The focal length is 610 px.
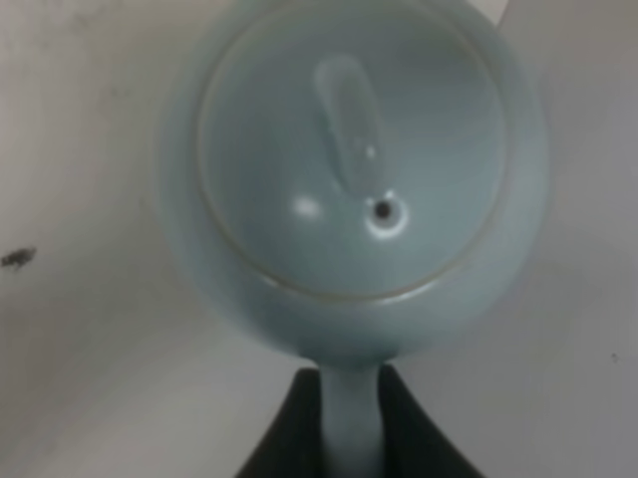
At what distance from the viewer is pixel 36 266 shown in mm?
196

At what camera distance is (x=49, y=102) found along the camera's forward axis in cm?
17.2

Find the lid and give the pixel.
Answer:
[349, 149]

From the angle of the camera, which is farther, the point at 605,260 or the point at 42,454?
the point at 605,260

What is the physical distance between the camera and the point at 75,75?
173 mm

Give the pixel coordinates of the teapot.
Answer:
(349, 179)

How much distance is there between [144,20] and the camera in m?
0.178

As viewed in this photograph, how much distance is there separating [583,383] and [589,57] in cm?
15.7

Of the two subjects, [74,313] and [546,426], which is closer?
[74,313]

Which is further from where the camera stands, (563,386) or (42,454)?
(563,386)

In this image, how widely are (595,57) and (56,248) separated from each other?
25.1 cm

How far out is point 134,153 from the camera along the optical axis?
0.646ft

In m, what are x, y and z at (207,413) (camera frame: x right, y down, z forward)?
(-0.055, 0.085, 0.297)

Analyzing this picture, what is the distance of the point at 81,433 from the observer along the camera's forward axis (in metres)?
0.250

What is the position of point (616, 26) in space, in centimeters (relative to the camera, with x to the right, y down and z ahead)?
(13.9, -10.1, 28.8)

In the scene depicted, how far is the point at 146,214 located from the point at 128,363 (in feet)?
0.230

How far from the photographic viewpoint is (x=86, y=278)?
210 millimetres

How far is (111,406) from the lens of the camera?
253mm

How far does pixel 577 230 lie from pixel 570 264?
17mm
